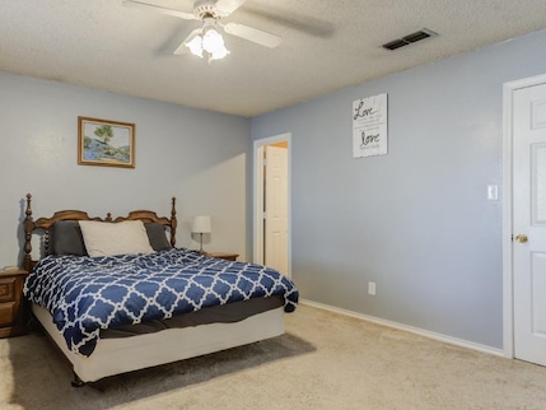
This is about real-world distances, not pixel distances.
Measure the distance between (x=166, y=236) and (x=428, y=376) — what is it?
118 inches

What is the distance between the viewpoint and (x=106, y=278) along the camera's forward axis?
2.58m

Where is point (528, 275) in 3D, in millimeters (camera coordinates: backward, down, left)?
(-3048, 525, -1881)

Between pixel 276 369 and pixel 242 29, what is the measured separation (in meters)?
2.23

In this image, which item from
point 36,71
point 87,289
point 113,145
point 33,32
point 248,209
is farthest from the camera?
point 248,209

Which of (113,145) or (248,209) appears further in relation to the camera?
(248,209)

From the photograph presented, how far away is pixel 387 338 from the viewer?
3.49m

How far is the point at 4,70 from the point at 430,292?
441cm

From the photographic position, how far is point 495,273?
320 cm

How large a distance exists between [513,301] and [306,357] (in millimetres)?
1628

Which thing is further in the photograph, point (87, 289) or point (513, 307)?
point (513, 307)

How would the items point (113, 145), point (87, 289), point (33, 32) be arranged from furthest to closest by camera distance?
point (113, 145) → point (33, 32) → point (87, 289)

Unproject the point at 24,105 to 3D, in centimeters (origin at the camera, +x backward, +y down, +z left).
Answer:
(-375, -98, 243)

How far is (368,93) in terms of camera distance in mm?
4121

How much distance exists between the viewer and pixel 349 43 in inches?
125

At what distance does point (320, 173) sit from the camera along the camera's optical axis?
4608 mm

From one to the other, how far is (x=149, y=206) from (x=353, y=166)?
2357 mm

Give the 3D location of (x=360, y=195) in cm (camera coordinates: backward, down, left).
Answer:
(-418, -10, -90)

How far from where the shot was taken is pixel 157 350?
2.49 m

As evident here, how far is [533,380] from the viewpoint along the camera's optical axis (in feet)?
8.81

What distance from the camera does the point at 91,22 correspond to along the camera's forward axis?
270 cm

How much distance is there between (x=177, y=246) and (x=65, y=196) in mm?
1387
